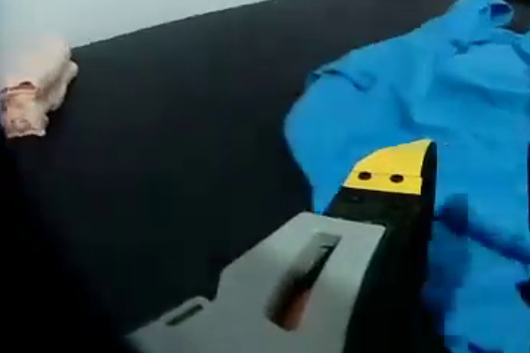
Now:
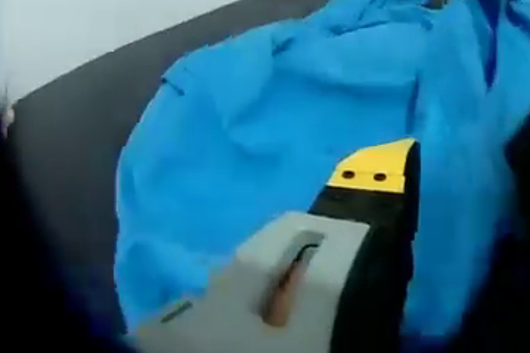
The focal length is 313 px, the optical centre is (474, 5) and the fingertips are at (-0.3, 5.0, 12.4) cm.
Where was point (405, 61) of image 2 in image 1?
[518, 76]
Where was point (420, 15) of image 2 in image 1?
[509, 38]
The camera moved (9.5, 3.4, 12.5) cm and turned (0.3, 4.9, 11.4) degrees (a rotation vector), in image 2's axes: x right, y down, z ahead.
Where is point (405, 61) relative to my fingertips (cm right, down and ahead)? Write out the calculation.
In image 1: (518, 76)
Lens distortion: small
With the camera's turn undone = (518, 76) rotated by (-0.3, -4.9, -11.4) degrees = (504, 70)
Disparity in x = 504 - 405 = 99 px
Pixels from centre = 504 - 474 = 30 px
Depth = (focal length * move right - pixels from centre * move ahead) / disparity = (313 * 9.5 - 30 * 12.5) / 99 = (2973.5 - 375) / 99 = 2598.5 / 99 = 26.2 cm
Right of the camera: about -6.0 cm
Down from the camera: about 4.9 cm
From the fingertips = (right, down, depth) - fingertips = (-6.0, 4.9, 26.2) - (-0.3, 5.0, 12.4) = (-5.7, -0.1, 13.8) cm
Would closing now pinch that exact spot? no
